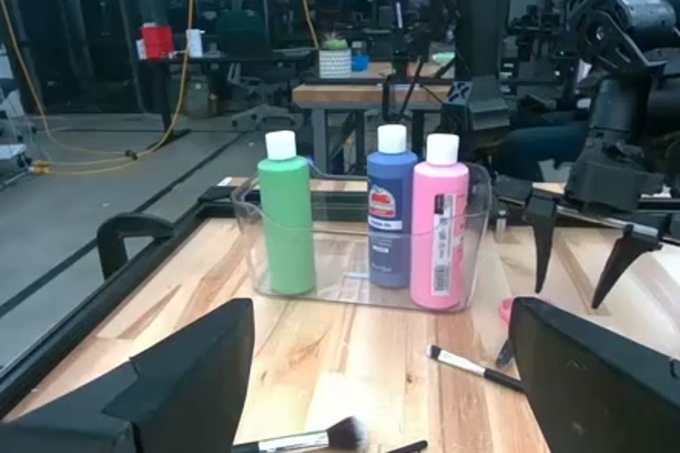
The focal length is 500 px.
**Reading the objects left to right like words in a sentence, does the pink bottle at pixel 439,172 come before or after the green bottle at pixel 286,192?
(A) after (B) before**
A

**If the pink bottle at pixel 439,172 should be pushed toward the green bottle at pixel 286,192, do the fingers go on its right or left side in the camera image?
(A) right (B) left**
A

